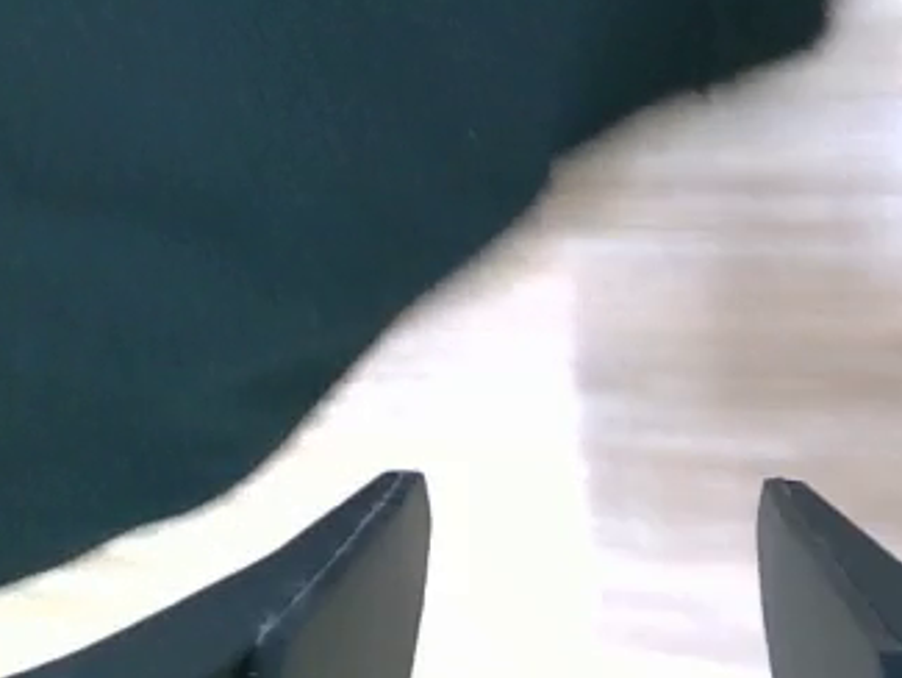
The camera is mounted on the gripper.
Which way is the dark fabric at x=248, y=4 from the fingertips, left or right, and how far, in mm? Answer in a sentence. The lateral offset of the dark fabric at x=248, y=4 from the gripper fingertips is 67 mm to the left.
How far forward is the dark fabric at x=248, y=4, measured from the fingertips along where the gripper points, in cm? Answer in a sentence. For the fingertips to be even with the dark fabric at x=248, y=4, the arm must advance 10.5 cm.
